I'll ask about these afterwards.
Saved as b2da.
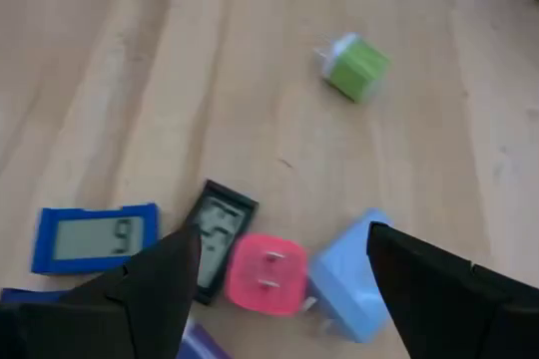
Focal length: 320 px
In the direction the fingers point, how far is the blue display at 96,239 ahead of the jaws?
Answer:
2.0 inches
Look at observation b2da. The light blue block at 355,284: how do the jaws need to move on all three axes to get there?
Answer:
1.6 inches right; 1.8 inches down; 1.3 inches forward
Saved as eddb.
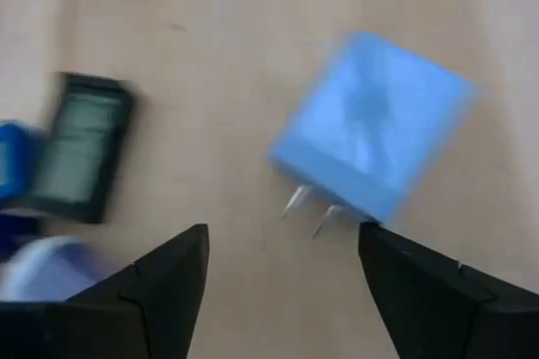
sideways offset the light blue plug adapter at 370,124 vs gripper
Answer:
1.2 inches right
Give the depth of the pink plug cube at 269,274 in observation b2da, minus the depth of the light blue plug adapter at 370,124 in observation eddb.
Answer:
1.4 inches
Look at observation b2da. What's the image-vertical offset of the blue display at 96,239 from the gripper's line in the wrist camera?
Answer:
1.2 inches down
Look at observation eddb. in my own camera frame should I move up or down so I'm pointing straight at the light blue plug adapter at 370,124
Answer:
up
